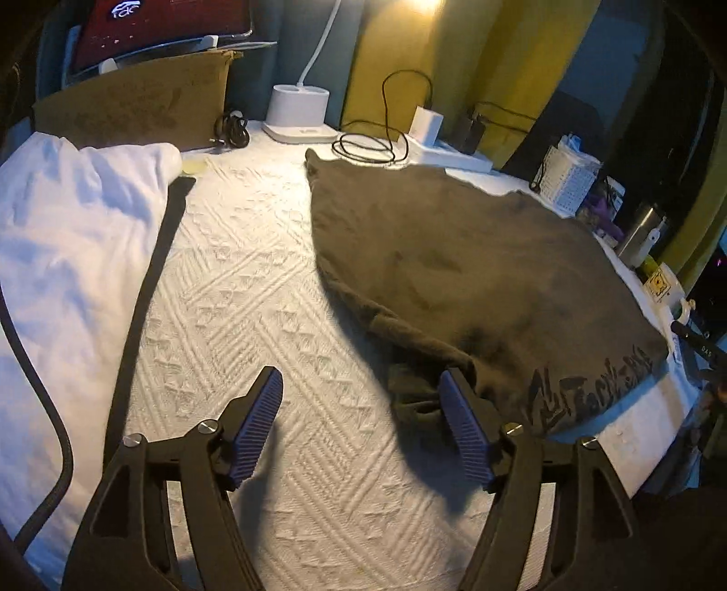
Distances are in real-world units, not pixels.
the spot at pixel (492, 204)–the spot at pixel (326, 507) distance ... 36.2cm.
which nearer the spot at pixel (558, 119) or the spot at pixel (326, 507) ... The spot at pixel (326, 507).
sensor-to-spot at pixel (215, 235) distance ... 18.6cm.
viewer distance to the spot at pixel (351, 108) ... 39.5cm.
